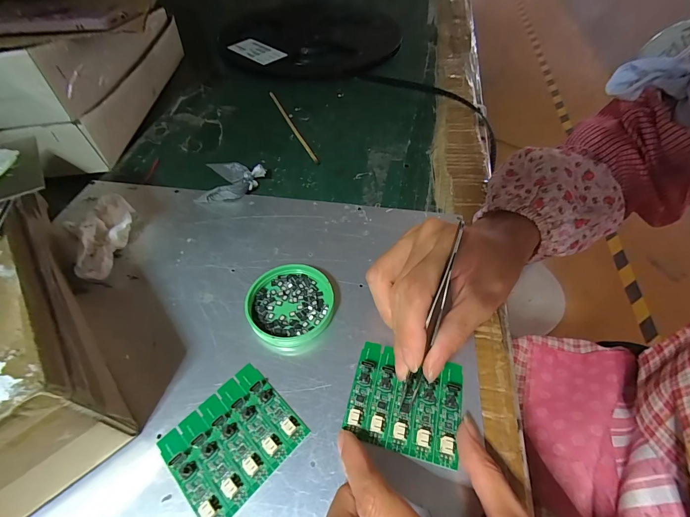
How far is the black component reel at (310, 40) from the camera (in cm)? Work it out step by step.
Opposite edges: (219, 40), (401, 40)
Actual size ~ 33.4 cm
Size in the image = 401 - 219 = 182 px
Focal length ~ 330 px
Distance from the camera = focal length * actual size / size in the image = 330 * 33.4 / 182 = 60.6 cm
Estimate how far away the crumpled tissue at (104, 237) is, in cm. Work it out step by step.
Opposite edges: (102, 195), (101, 281)
Actual size ~ 7.4 cm
Size in the image = sqrt((102 - 101)**2 + (281 - 195)**2) = 86 px
Distance from the camera = focal length * actual size / size in the image = 330 * 7.4 / 86 = 28.4 cm
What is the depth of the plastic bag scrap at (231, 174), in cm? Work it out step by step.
Opposite edges: (195, 201), (266, 170)
Actual size ~ 8.2 cm
Size in the image = sqrt((266 - 195)**2 + (201 - 170)**2) = 77 px
Distance from the camera = focal length * actual size / size in the image = 330 * 8.2 / 77 = 35.1 cm
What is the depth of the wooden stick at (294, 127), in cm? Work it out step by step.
Opposite edges: (269, 92), (317, 163)
Actual size ~ 11.2 cm
Size in the image = sqrt((317 - 269)**2 + (163 - 92)**2) = 86 px
Distance from the camera = focal length * actual size / size in the image = 330 * 11.2 / 86 = 43.0 cm
